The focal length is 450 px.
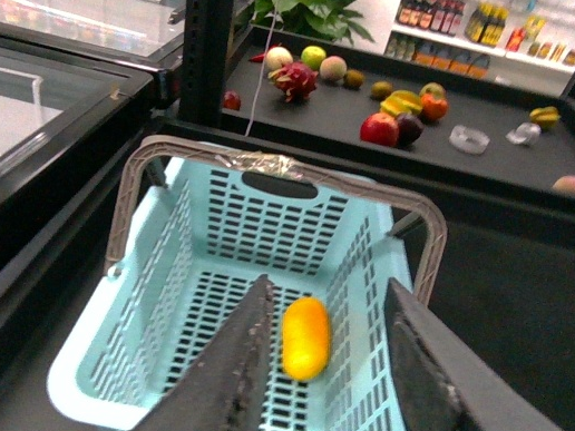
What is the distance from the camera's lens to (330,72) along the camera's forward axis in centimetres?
142.7

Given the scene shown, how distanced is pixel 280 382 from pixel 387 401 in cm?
19.6

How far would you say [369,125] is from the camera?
1.12m

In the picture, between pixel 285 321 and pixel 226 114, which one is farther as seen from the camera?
pixel 226 114

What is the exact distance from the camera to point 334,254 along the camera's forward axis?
66.2cm

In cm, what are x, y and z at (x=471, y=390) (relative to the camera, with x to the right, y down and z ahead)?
(2.8, 2.6, 6.7)

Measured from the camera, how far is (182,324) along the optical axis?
598mm

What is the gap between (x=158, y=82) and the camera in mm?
876

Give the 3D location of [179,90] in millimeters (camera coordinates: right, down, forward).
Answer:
(-227, -264, 929)

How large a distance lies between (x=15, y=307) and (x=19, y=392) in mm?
91

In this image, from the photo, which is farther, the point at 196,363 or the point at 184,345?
the point at 184,345

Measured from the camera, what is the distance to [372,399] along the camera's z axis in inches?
17.00

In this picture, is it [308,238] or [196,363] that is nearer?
[196,363]

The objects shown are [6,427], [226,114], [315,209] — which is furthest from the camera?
[226,114]

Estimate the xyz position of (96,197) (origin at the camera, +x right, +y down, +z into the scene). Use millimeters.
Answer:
(-293, -27, 676)

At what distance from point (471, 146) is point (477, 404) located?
129.5cm

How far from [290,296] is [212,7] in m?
0.53

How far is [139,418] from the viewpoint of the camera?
0.31 metres

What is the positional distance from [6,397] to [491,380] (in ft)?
1.82

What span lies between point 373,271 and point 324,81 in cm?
105.8

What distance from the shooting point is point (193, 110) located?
89.9 centimetres

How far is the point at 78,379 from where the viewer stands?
1.075ft

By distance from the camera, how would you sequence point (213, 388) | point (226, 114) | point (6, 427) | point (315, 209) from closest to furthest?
point (213, 388) → point (6, 427) → point (315, 209) → point (226, 114)
